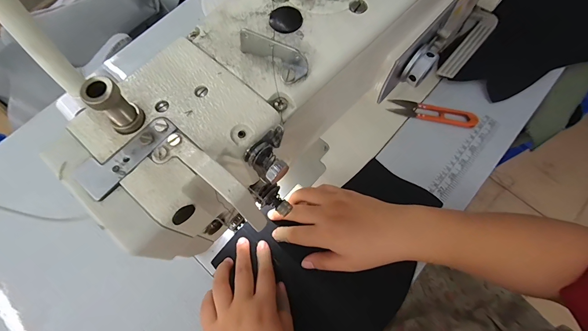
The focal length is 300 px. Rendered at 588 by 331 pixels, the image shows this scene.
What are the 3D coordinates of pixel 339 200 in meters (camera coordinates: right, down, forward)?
(0.050, 0.038, 0.330)

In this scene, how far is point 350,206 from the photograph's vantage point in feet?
1.046

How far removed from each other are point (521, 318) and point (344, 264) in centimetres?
31.9

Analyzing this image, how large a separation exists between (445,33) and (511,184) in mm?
1140

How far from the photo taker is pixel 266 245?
35.8cm

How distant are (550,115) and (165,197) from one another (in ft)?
1.772

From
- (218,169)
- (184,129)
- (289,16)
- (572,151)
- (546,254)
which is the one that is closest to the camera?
(218,169)

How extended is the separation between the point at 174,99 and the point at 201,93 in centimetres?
1.6

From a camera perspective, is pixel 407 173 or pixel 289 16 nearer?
pixel 289 16

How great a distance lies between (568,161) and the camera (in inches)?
46.06

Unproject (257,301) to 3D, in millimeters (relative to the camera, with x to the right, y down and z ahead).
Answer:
(-37, 136, 303)

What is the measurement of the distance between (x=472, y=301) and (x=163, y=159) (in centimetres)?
52.3

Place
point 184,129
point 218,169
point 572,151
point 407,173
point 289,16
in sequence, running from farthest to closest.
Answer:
point 572,151
point 407,173
point 289,16
point 184,129
point 218,169

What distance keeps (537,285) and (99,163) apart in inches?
15.30

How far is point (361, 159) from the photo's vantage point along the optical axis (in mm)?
404

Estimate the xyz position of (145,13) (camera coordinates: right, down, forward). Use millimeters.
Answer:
(-292, -299, 595)

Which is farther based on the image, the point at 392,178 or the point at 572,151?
the point at 572,151

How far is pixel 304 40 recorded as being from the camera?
18.8 cm

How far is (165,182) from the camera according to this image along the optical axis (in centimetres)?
15.8

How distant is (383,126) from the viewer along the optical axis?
0.420 metres

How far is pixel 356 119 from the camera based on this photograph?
0.425 metres

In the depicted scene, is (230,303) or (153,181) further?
(230,303)

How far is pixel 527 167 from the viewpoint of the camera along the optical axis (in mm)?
1169
